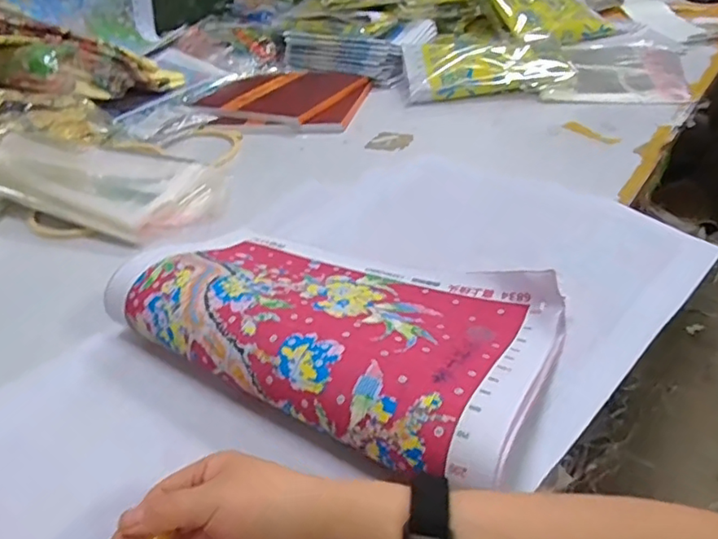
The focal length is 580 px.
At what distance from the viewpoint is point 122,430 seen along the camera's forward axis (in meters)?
0.51

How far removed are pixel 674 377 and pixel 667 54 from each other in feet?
2.51

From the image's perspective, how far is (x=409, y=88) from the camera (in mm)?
1126

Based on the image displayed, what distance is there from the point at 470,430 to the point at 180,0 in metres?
1.38

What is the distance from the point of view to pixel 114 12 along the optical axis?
49.83 inches

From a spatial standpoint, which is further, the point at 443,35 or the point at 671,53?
the point at 443,35

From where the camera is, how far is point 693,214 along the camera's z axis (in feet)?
6.11

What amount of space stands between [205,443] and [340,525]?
0.20 m

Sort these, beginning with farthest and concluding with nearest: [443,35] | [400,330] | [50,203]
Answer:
[443,35] > [50,203] > [400,330]

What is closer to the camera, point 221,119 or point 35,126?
point 35,126

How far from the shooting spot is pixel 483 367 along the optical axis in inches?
18.28

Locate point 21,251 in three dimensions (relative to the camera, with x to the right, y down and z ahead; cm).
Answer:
(-45.6, -2.4, 78.1)

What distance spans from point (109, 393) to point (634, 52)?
117.6 cm

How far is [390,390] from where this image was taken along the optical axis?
0.43m

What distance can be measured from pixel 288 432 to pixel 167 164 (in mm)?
545

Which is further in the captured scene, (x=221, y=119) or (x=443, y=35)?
(x=443, y=35)

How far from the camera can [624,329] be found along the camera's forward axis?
569 millimetres

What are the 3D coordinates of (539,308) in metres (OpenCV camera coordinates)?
(0.175, 0.037, 0.559)

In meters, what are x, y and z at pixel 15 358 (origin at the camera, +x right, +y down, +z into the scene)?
(-0.373, 0.097, 0.627)

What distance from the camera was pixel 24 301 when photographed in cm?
70.3

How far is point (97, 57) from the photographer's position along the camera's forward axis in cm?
99.1

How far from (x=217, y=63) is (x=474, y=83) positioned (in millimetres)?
556

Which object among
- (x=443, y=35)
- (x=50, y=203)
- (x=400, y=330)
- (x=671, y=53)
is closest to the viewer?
(x=400, y=330)
